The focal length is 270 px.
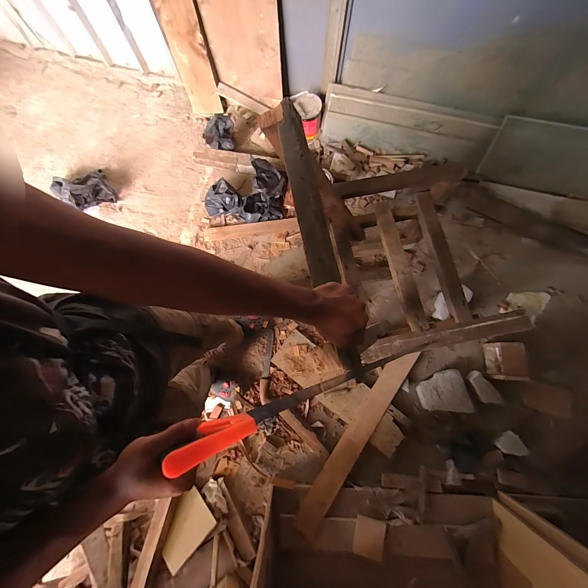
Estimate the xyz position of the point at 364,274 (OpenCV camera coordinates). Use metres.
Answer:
(0.349, -0.099, 1.364)

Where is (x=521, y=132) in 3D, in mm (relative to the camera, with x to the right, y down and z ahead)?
(1131, -805, 1363)

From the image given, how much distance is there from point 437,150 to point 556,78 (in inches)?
18.70

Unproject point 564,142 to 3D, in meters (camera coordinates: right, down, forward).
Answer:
(1.296, -0.726, 1.311)

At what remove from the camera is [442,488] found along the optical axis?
1132mm

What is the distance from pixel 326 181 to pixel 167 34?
1326 mm

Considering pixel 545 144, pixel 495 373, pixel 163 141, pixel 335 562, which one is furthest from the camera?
pixel 163 141

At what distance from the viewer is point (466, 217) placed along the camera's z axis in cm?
145.4

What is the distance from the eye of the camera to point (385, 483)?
3.759 feet

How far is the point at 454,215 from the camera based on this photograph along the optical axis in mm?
1454

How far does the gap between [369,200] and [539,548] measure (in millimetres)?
1521

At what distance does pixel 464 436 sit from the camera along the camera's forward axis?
3.952 ft

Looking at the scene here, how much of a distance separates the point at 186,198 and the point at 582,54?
179.4 centimetres

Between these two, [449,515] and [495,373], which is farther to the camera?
[495,373]

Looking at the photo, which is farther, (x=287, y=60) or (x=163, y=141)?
(x=163, y=141)

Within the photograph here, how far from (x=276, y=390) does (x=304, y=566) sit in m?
0.672

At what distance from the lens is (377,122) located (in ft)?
4.804

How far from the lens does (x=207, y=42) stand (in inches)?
54.02

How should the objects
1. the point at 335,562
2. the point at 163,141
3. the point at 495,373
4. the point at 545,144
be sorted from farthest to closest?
the point at 163,141 > the point at 545,144 > the point at 495,373 > the point at 335,562

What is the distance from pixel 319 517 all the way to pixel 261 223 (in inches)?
52.72

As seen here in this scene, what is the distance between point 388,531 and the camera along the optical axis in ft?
3.652

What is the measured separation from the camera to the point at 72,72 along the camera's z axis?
1.757 metres

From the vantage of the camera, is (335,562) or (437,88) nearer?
(335,562)
